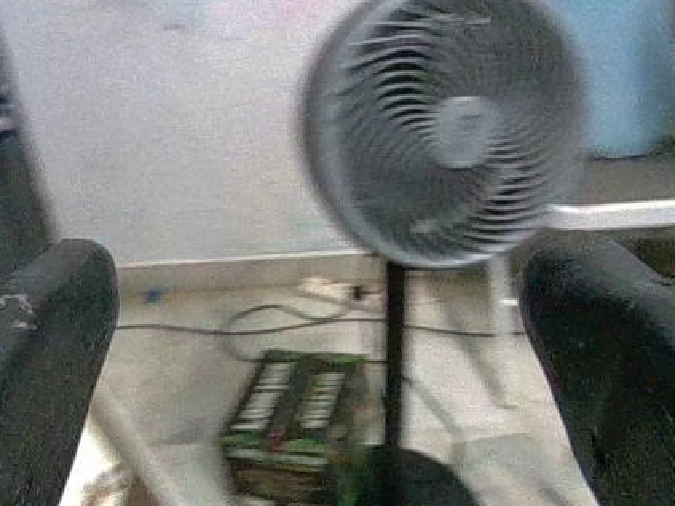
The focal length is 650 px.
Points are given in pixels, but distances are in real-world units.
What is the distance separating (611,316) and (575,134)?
1.828 feet

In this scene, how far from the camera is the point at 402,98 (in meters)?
0.542

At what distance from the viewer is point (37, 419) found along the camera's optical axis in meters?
0.069

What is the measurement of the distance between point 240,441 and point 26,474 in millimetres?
905

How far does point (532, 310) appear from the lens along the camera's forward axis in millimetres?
101

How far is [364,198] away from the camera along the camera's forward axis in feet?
1.824

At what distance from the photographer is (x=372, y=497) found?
3.181ft

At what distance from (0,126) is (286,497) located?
756 mm

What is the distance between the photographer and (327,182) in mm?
543

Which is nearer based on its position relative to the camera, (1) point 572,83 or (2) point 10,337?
(2) point 10,337

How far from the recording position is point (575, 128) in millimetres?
594

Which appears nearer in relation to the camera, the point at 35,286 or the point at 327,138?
the point at 35,286

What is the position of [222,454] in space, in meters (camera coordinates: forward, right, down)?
(0.942, -0.170, 0.294)

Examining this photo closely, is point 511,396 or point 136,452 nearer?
point 136,452

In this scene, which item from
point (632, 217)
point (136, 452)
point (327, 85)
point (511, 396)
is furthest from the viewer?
point (511, 396)

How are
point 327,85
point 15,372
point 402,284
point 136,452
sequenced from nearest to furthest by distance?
point 15,372, point 136,452, point 327,85, point 402,284

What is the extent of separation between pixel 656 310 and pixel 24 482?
71mm

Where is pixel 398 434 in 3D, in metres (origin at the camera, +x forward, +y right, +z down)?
(0.858, 0.076, 0.236)

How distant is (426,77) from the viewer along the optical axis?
1.786 feet

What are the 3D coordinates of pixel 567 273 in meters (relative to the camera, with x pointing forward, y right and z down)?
(0.090, 0.030, 0.003)

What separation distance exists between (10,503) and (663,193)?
1.084 m

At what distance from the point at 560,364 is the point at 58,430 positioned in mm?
67

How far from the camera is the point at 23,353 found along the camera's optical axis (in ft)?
0.213
